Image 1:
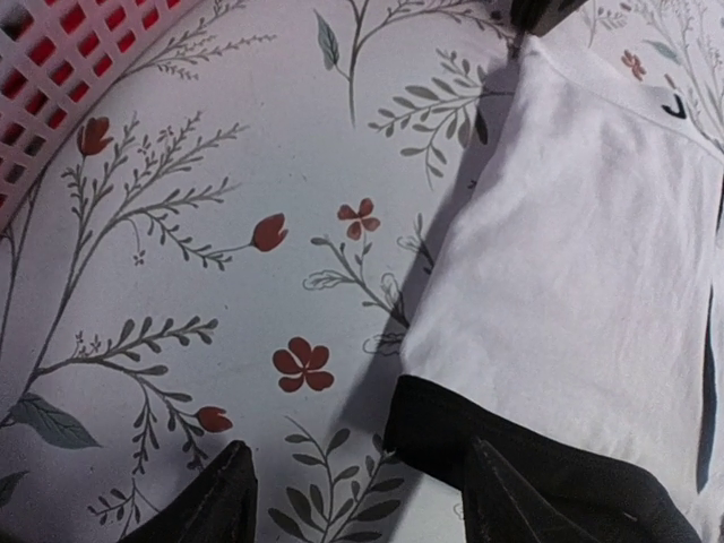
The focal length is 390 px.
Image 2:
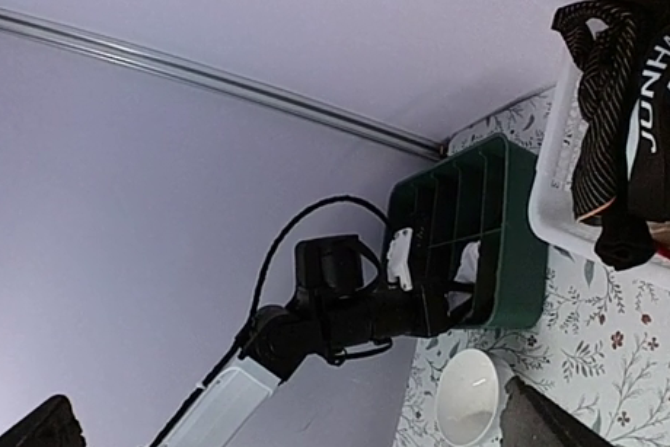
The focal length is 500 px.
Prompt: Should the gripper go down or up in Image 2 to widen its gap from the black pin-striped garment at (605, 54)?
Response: down

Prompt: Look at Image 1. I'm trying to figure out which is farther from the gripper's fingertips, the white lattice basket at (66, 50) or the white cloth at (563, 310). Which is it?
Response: the white lattice basket

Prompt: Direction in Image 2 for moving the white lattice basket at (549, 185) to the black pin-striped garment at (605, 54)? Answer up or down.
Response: up

